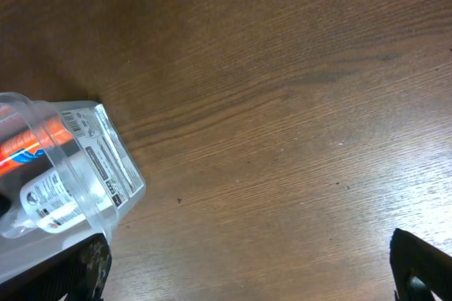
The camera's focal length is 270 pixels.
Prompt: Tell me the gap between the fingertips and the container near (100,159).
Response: Close to 18.3 centimetres.

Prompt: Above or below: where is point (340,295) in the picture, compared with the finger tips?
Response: In the picture, point (340,295) is below the finger tips.

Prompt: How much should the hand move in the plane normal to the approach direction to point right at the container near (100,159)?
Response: The gripper should go 12.0 centimetres left and 3.2 centimetres down.

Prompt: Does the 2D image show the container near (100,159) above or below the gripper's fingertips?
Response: In the 2D image, the container near (100,159) is above the gripper's fingertips.

